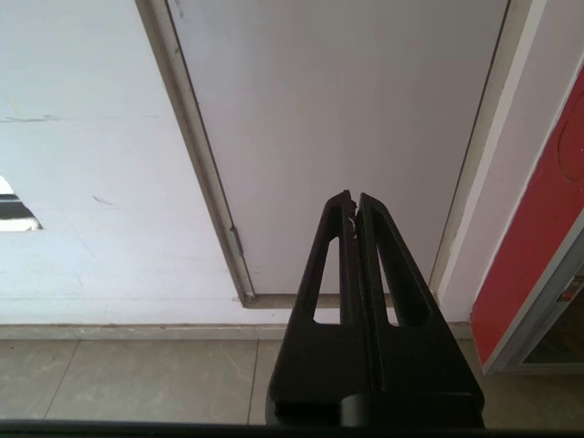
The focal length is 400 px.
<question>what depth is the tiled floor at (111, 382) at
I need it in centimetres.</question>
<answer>124.9 cm</answer>
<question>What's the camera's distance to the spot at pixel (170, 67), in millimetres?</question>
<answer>681 mm</answer>
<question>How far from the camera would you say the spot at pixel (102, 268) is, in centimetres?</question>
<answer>107.7 cm</answer>
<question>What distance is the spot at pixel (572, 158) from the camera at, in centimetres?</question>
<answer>61.3 cm</answer>
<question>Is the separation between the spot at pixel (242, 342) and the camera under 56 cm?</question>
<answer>no</answer>
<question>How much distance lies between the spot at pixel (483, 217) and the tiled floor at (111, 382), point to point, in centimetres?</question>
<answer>117.1 cm</answer>
